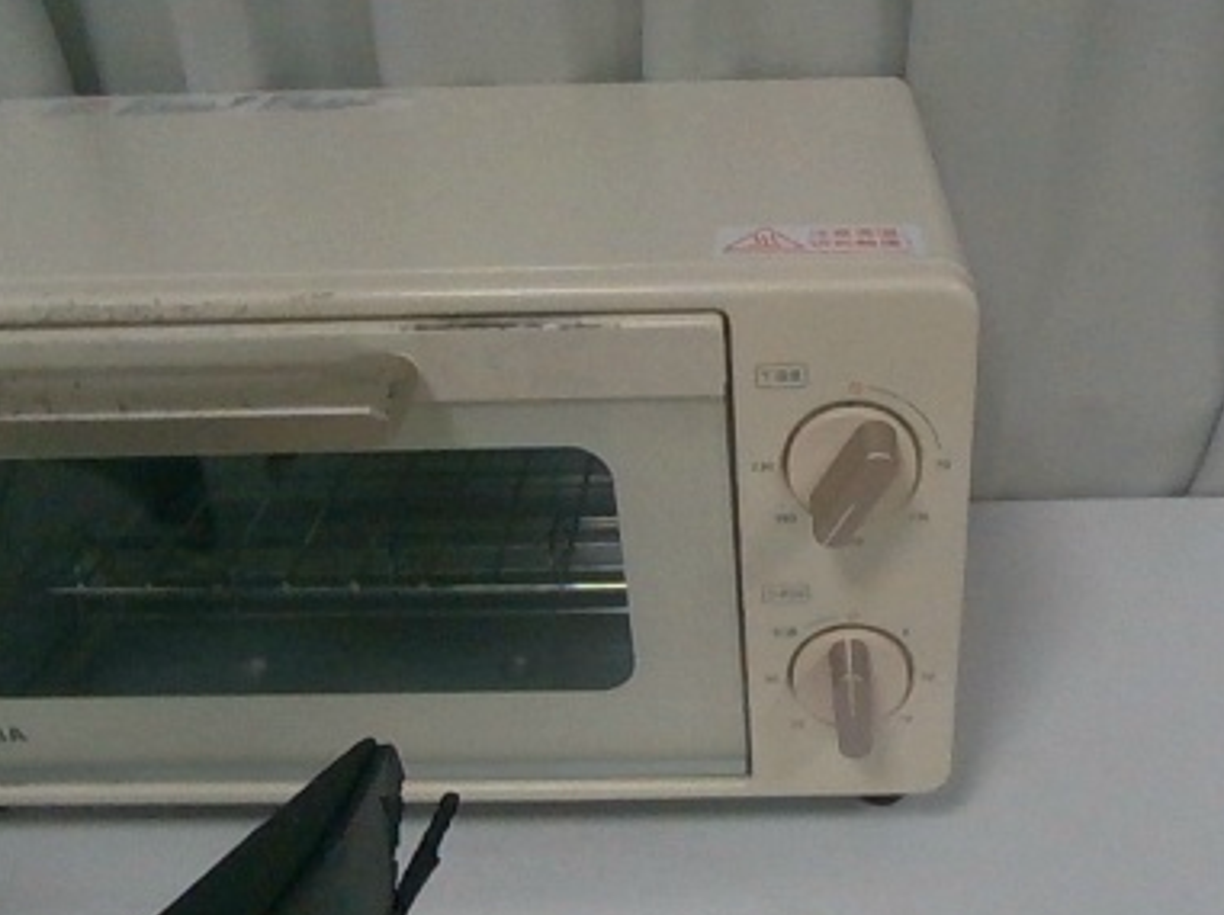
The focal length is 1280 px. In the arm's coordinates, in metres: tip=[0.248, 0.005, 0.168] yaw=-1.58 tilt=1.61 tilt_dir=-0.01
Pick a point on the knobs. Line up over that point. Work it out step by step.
Knobs: at (849, 476)
Spot straight below the gripper: below the image
Offset right in the image ≈ 0.012 m
Offset up in the image ≈ 0.217 m
Image right, in the arm's axes = (cos(yaw), sin(yaw)) = (cos(-1.58), sin(-1.58)) = (-0.009, -1.000)
Image up, in the arm's axes = (-sin(yaw), cos(yaw)) = (1.000, -0.009)
Move = offset right × image right + offset up × image up = 0.012 × (-0.009, -1.000) + 0.217 × (1.000, -0.009) = (0.217, -0.014) m
Goal = tip + move = (0.248, 0.005) + (0.217, -0.014) = (0.465, -0.009) m
Length of the move = √(0.217² + (-0.014)²) = 0.217 m
Lined up before the move (within 0.02 m)? 0.217 ≥ 0.02, so no
